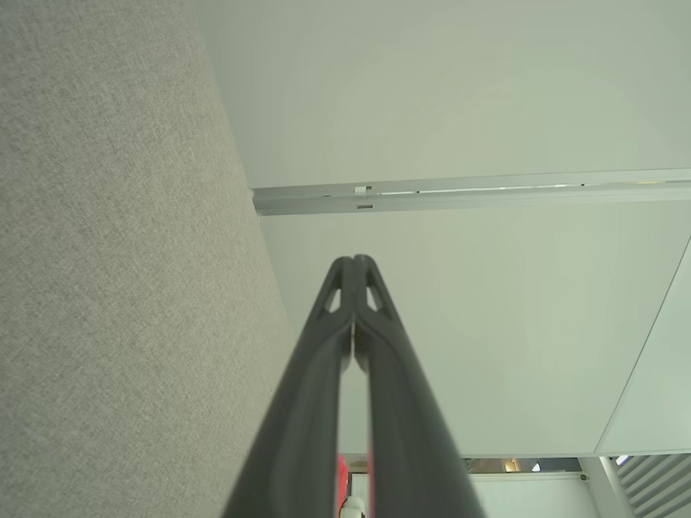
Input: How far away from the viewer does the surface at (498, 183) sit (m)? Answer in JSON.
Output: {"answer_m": 0.681}
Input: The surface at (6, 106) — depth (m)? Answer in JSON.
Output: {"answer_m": 0.131}
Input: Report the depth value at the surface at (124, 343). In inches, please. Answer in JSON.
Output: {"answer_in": 7.7}
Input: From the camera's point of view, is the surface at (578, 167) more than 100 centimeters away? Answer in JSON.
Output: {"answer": false}
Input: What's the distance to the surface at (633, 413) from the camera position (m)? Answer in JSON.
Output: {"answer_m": 0.985}
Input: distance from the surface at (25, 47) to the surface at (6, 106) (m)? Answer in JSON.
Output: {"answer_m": 0.029}
